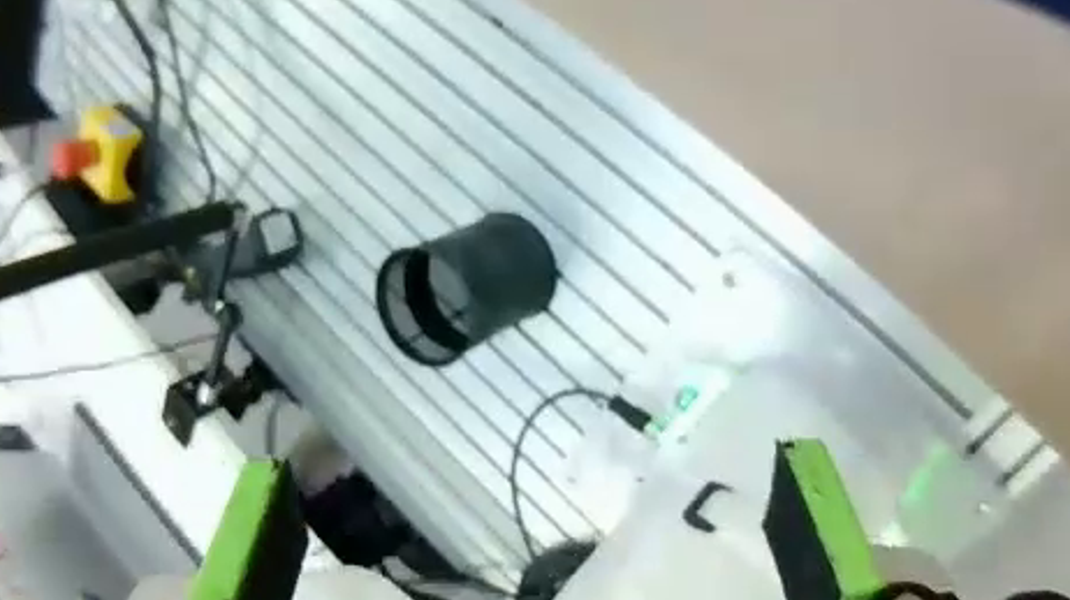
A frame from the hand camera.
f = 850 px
Tell me the width of the black cylinder at column 455, row 288 in the real world. Give it in centimeters. about 7.2 centimeters
Give me a length estimate for the black cylinder at column 455, row 288. Give it in centimeters. about 12.4 centimeters
Along the viewing direction, how far away is the black cylinder at column 455, row 288 (centimeters)? about 52.9 centimeters
